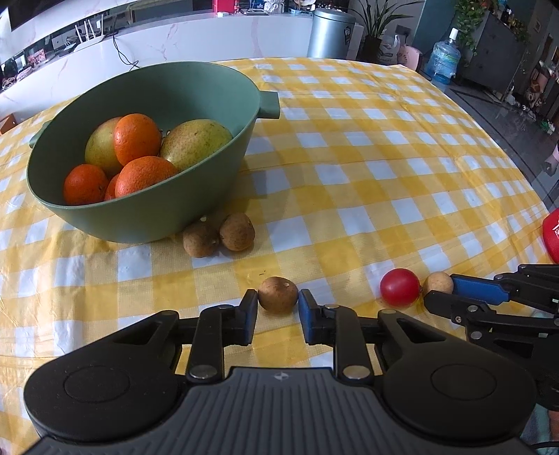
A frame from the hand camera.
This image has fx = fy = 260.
Input: Where along the depth axis is the green bowl near 147,210, counting from the camera? No need to be exact.
Output: about 5 in
Input: Where along the depth axis is the point at 333,236, counting from the camera? No need to be exact.
Output: about 8 in
Input: Where along the depth axis is the point at 318,167, counting from the camera? No need to be exact.
Output: about 10 in
Input: Where along the depth axis is the point at 247,263, counting from the camera? No need to be exact.
Output: about 7 in
Input: Where along the depth axis is the brown longan near 278,294, counting from the camera? No need to be exact.
Output: about 6 in
